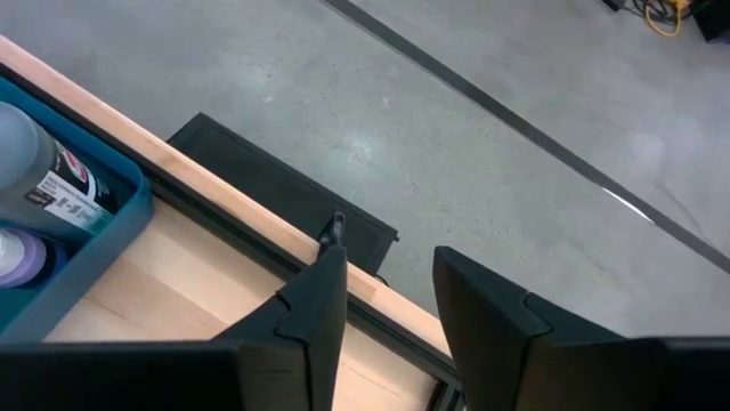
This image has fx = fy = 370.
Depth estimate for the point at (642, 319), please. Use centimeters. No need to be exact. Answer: Roughly 137cm
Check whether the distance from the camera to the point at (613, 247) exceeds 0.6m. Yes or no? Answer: Yes
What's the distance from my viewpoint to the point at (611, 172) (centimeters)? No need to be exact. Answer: Roughly 156cm
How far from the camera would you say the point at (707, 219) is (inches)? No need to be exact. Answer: Roughly 63in
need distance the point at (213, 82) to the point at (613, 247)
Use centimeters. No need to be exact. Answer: Roughly 161cm
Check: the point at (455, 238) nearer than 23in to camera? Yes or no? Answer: No
